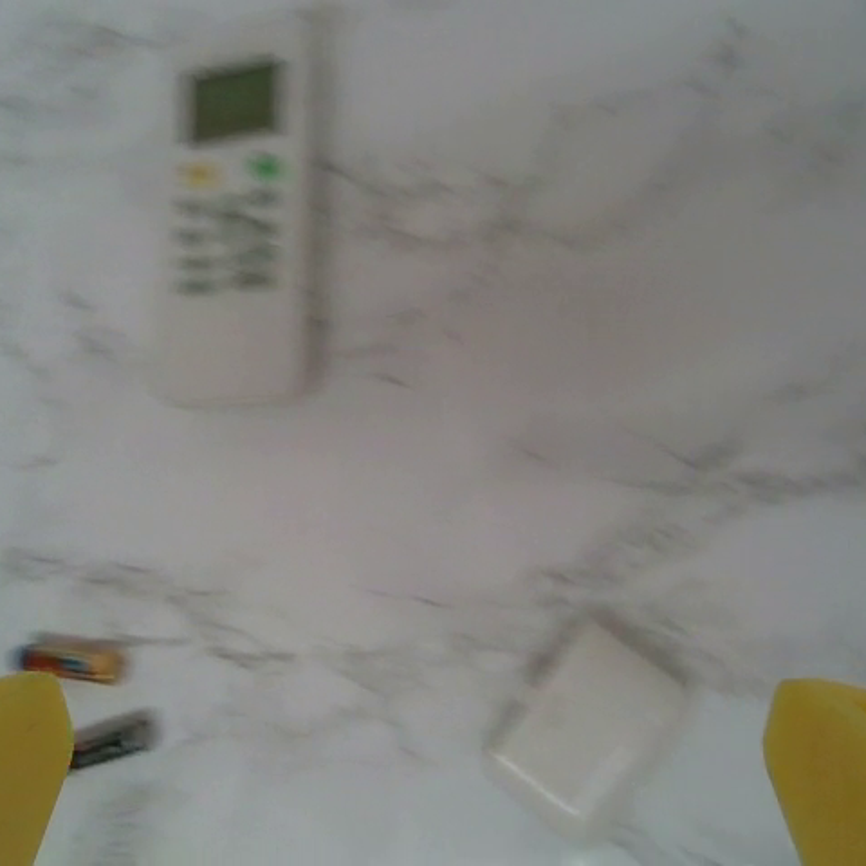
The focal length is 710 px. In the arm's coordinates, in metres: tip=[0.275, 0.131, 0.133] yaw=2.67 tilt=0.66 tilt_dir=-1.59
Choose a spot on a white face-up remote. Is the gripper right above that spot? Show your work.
White face-up remote: pixel (237, 226)
Where the gripper would land: (550, 623)
Gap right in the picture ≈ -0.094 m
Gap up in the picture ≈ 0.125 m
Picture right, in the arm's axes = (cos(yaw), sin(yaw)) = (cos(2.67), sin(2.67)) = (-0.891, 0.454)
Picture up, in the arm's axes = (-sin(yaw), cos(yaw)) = (-0.454, -0.891)
Move = gap right × picture right + gap up × picture up = -0.094 × (-0.891, 0.454) + 0.125 × (-0.454, -0.891) = (0.027, -0.154) m
Target = tip + move = (0.275, 0.131) + (0.027, -0.154) = (0.302, -0.023) m
Length of the move = √(0.027² + (-0.154)²) = 0.156 m
Lined up (within 0.02 m)? 0.156 ≥ 0.02, so no
